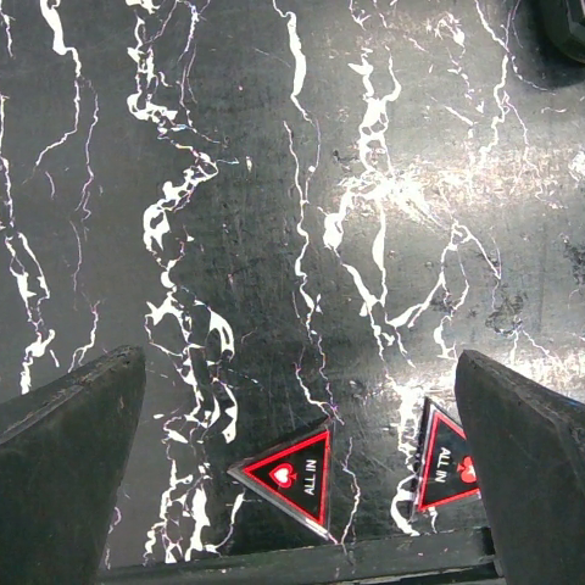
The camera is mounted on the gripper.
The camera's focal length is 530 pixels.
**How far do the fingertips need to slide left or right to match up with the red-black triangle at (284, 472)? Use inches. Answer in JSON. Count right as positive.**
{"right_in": -0.4}

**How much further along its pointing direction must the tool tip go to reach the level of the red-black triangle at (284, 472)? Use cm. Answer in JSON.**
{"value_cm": 3.6}

